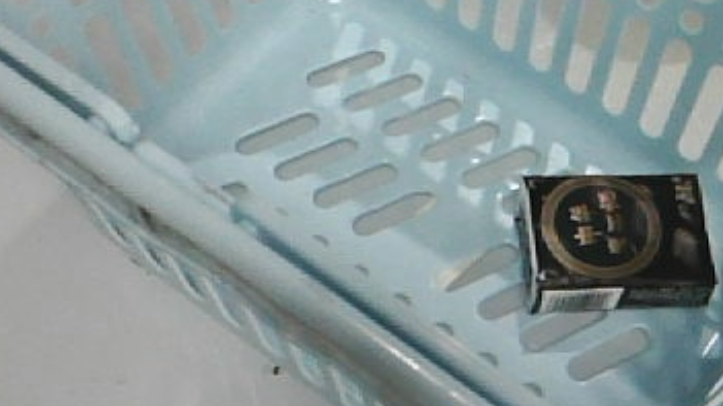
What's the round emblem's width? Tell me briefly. The round emblem is roughly 0.047 m across.
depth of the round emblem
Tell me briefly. From the lens, the round emblem is about 0.399 m away.
